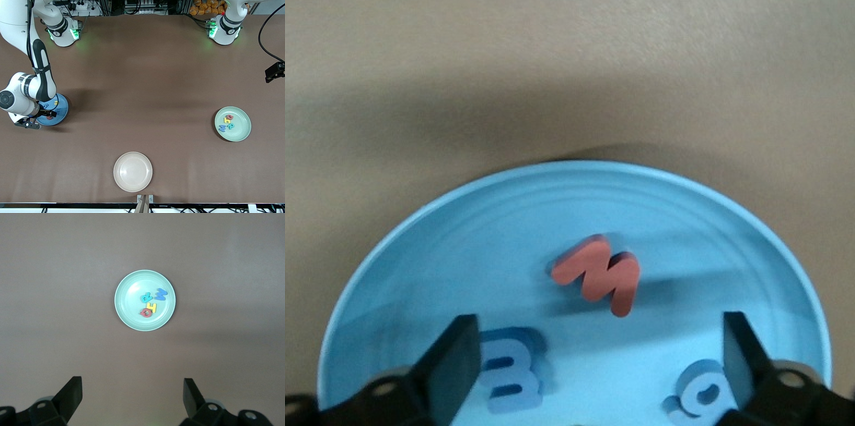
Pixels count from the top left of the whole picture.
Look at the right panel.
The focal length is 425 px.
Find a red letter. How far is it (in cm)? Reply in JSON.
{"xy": [594, 275], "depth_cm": 17.1}
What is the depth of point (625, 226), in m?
0.172
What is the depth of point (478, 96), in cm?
15.9
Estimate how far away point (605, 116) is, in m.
0.164
